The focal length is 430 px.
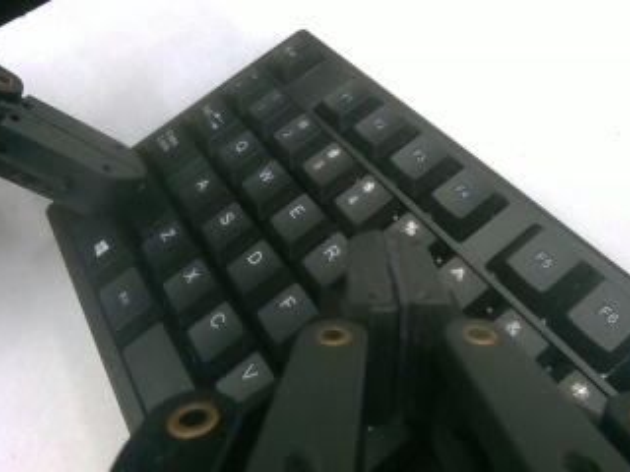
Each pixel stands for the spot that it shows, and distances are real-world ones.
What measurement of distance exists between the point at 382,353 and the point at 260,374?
0.145 ft

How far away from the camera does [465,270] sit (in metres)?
0.110

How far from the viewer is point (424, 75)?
0.177 m

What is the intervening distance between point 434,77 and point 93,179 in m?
0.134

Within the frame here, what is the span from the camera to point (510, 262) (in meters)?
0.107

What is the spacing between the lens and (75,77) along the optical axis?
237 millimetres

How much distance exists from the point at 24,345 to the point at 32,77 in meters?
0.162

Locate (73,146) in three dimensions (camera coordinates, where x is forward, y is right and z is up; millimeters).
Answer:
(141, -77, 29)

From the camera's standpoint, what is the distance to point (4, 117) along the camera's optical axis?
0.432 feet

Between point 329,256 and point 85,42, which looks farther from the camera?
point 85,42

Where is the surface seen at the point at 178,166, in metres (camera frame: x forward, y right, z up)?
(0.158, -0.049, 0.025)

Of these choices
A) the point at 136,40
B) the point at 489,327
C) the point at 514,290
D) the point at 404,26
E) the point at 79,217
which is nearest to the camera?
the point at 489,327

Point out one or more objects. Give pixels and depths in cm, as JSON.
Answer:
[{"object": "keyboard", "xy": [252, 225], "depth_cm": 13.6}]

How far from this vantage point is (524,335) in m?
0.098

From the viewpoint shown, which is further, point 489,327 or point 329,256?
point 329,256

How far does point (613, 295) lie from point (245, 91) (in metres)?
0.139

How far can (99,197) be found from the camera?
0.148 meters

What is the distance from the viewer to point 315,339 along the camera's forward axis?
6.6cm
